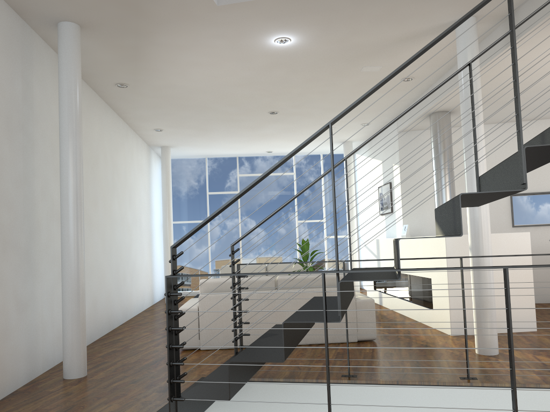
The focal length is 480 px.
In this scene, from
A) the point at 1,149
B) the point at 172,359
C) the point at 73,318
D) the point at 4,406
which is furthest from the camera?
the point at 73,318

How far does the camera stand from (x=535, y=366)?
298cm

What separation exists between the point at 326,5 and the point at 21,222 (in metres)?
2.45

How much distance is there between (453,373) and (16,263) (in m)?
2.79

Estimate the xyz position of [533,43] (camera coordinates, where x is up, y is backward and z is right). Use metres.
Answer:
(1.26, -3.43, 1.86)

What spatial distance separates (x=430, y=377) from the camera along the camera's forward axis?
2.83m

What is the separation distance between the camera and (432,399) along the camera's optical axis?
2727 millimetres

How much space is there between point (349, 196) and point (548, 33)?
14.2 feet

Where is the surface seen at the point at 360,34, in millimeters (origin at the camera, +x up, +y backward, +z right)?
(1409, -3633, 654)

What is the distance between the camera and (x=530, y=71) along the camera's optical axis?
13.2 ft

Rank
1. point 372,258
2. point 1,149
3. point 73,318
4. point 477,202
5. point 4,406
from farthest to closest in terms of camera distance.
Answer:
point 372,258 > point 73,318 > point 1,149 > point 4,406 > point 477,202

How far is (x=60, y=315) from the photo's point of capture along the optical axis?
3650 millimetres

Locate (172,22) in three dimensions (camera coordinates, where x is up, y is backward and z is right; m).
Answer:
(1.37, -3.33, -0.72)

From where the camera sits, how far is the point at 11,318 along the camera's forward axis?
114 inches

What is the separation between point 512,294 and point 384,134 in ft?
10.6

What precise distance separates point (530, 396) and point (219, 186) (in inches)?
253

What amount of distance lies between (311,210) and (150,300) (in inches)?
126

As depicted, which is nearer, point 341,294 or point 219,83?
point 341,294

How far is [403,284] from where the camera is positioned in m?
5.23

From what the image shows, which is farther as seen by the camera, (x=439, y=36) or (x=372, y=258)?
(x=372, y=258)

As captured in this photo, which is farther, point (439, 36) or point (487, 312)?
point (487, 312)

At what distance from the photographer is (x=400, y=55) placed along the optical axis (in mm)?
4090

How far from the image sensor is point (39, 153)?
3.38 metres
